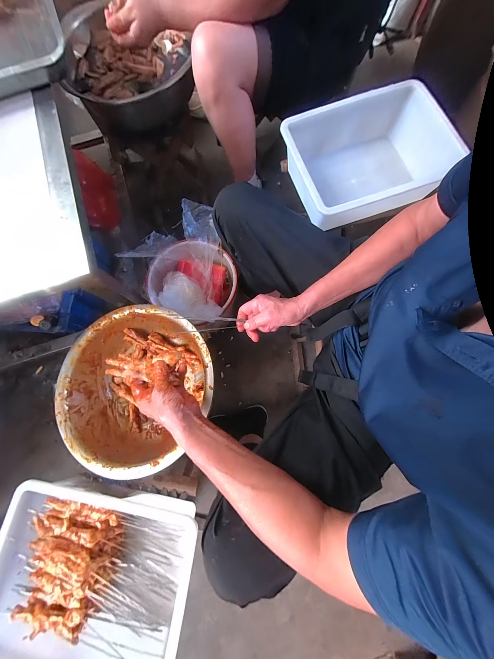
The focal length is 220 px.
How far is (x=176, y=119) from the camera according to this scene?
631mm

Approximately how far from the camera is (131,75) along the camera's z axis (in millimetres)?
577

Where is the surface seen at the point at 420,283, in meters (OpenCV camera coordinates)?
(0.197, -0.052, 0.254)

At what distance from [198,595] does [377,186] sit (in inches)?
51.17

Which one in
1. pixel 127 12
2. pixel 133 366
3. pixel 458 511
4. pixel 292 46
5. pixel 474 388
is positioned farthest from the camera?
pixel 292 46

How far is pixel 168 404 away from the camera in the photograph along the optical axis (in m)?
0.340

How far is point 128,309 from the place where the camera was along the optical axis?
471 mm

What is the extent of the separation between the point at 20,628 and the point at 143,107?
3.590ft

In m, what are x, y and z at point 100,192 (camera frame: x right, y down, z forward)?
(-0.530, -0.495, 0.808)

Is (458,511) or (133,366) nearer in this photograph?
(458,511)

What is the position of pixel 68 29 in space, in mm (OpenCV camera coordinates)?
(-457, -769, 573)

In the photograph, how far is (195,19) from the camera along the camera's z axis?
0.476 meters

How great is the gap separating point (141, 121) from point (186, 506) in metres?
0.943

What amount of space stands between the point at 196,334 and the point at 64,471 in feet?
2.241

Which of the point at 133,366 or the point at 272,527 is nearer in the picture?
the point at 272,527

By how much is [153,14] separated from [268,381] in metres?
0.916

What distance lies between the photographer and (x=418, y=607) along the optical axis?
0.158 m

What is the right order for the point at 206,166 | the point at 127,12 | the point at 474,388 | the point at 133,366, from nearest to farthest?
the point at 474,388
the point at 133,366
the point at 127,12
the point at 206,166

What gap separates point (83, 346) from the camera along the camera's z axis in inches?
18.43

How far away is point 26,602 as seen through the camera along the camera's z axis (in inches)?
16.29

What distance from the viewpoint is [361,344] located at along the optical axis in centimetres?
35.1

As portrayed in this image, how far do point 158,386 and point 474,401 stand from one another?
371 mm
